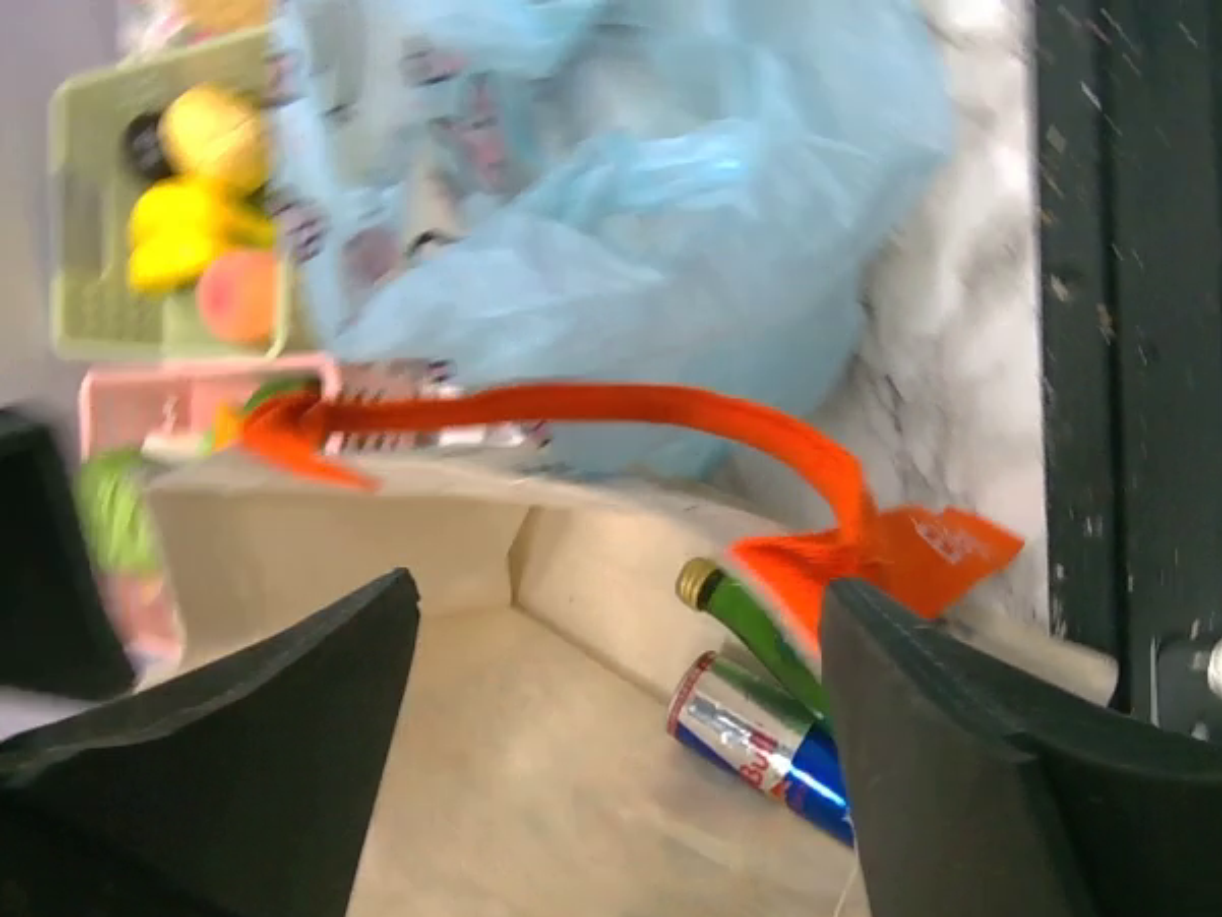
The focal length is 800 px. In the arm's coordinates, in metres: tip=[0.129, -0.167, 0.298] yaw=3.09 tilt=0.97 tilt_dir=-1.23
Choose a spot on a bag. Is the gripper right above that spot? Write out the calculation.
Bag: pixel (676, 181)
Going straight down, the gripper lands at: (924, 529)
Gap right in the image ≈ -0.056 m
Gap up in the image ≈ 0.132 m
Image right, in the arm's axes = (cos(yaw), sin(yaw)) = (cos(3.09), sin(3.09)) = (-0.999, 0.052)
Image up, in the arm's axes = (-sin(yaw), cos(yaw)) = (-0.052, -0.999)
Move = gap right * image right + gap up * image up = -0.056 * (-0.999, 0.052) + 0.132 * (-0.052, -0.999) = (0.049, -0.135) m
Goal = tip + move = (0.129, -0.167) + (0.049, -0.135) = (0.178, -0.302) m
Length of the move = sqrt(0.049^2 + (-0.135)^2) = 0.144 m
Lined up (within 0.02 m)? 0.144 >= 0.02, so no
